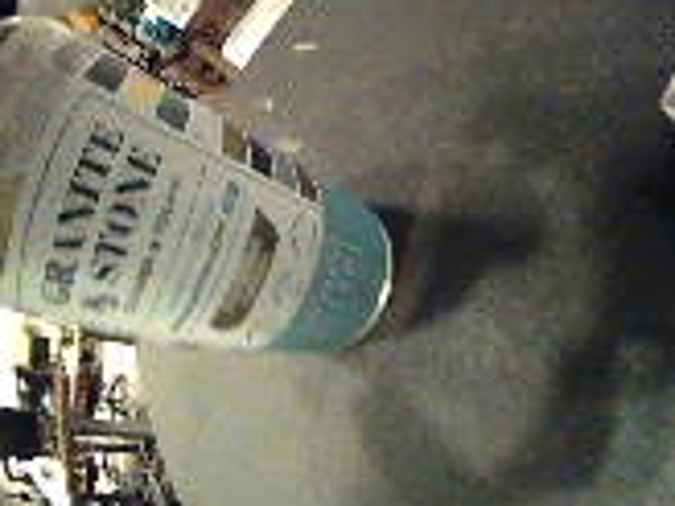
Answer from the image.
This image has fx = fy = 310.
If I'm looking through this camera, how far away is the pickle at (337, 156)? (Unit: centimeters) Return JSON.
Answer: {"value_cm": null}
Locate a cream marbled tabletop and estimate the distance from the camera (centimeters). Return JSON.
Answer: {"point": null, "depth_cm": null}
Find the grey tabletop and give the pixel. Return JSON.
Answer: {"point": [528, 84]}
